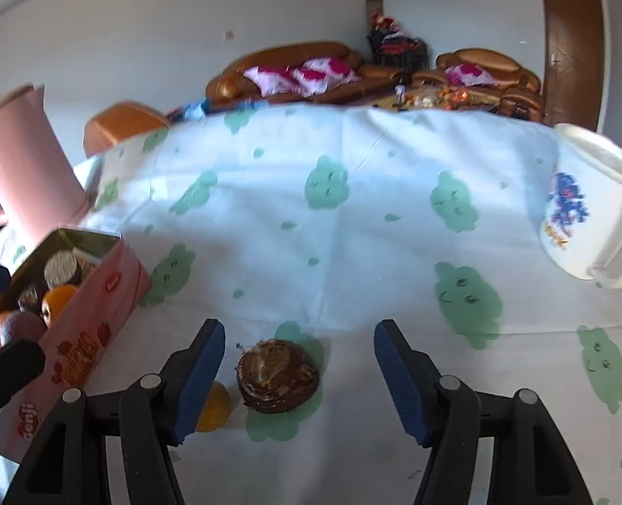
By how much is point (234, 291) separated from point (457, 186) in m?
0.215

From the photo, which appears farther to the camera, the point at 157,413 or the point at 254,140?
the point at 254,140

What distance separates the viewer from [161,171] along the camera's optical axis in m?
0.324

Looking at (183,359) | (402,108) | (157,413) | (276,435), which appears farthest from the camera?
(402,108)

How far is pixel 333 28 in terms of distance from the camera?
2.870 meters

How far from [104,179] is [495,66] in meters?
3.713

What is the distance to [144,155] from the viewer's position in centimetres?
33.6

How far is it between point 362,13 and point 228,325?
4584 mm

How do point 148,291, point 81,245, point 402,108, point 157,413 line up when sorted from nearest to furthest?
point 157,413 → point 148,291 → point 81,245 → point 402,108

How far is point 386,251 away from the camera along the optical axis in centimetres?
20.2

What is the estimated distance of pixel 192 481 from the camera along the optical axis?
9.8 centimetres

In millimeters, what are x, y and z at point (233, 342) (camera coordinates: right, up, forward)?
(-45, -53, 160)

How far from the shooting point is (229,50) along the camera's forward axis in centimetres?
221.5

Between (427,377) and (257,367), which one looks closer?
(427,377)

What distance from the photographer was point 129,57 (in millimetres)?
1617

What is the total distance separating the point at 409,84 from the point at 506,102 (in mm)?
1194

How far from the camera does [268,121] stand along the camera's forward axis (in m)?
0.298

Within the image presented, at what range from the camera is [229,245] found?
0.747 ft

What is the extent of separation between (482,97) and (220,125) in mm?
2179

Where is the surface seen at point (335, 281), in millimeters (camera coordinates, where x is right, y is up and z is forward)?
(16, -19, 186)

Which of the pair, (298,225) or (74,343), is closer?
(74,343)

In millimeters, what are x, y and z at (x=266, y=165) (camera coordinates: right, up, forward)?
(-47, 93, 296)

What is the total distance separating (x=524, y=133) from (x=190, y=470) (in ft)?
1.271
